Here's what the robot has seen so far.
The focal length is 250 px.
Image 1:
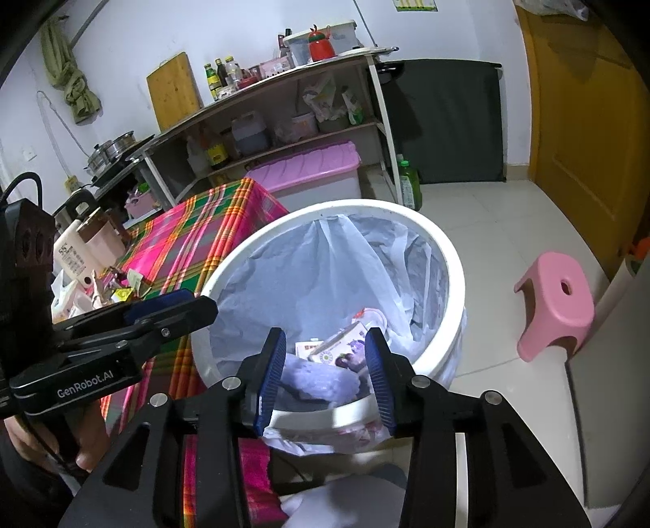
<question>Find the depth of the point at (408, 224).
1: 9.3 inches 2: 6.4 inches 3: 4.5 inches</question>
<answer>1</answer>
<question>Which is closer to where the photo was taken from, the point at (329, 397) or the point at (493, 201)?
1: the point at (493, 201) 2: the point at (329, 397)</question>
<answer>2</answer>
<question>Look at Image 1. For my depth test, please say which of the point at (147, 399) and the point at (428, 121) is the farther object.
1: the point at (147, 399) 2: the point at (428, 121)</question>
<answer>2</answer>
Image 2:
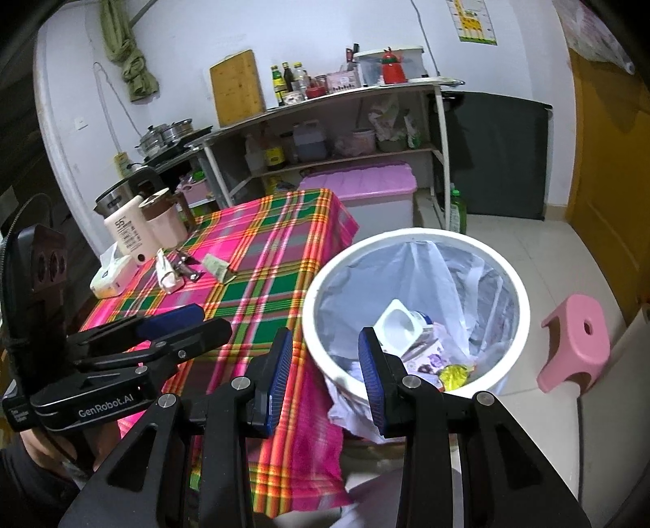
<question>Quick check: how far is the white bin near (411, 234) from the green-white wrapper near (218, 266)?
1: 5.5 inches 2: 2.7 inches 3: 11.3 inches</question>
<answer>3</answer>
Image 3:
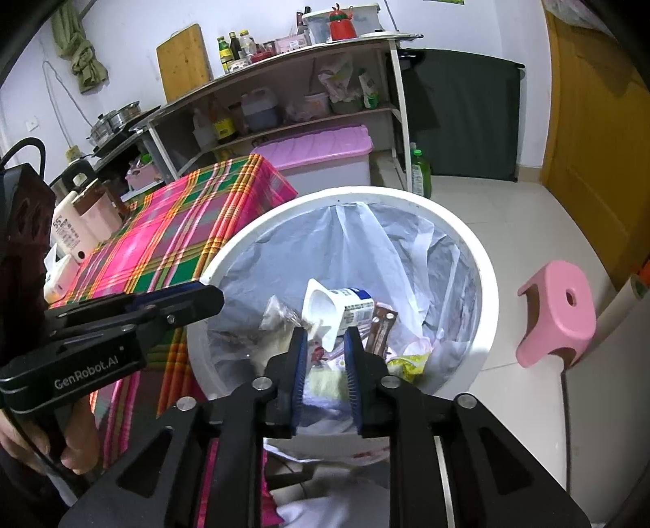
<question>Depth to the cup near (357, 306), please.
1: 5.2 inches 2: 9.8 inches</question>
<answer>2</answer>
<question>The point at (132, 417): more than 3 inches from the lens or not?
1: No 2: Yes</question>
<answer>2</answer>
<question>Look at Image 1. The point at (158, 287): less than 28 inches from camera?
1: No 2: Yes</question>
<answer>2</answer>
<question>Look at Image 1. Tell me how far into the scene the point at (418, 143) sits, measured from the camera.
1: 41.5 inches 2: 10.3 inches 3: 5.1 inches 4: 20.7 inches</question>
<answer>1</answer>
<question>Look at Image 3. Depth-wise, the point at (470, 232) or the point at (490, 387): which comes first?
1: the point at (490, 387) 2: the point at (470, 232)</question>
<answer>2</answer>
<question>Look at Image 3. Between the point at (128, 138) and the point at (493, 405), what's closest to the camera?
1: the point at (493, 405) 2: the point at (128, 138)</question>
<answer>1</answer>
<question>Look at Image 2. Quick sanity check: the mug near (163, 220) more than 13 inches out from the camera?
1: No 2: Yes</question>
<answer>2</answer>
